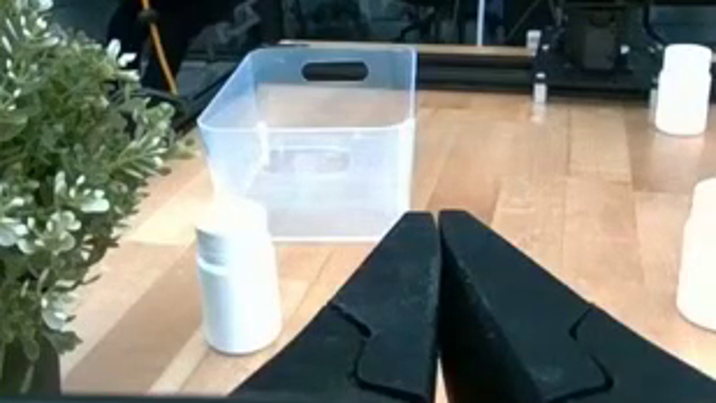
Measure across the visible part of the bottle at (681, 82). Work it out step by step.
Physical size ≈ 7.6 cm
Opposite edges: (681, 45), (681, 135)
Apparent size = 135 − 45 = 90 px
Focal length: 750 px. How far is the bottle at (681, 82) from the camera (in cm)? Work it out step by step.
Depth = focal length × physical size ÷ apparent size = 750 × 7.6 ÷ 90 = 63.3 cm
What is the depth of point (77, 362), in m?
0.382
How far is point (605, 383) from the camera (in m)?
0.059
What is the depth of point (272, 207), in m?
0.480
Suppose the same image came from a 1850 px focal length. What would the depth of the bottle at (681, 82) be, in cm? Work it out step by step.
Depth = focal length × physical size ÷ apparent size = 1850 × 7.6 ÷ 90 = 156.2 cm
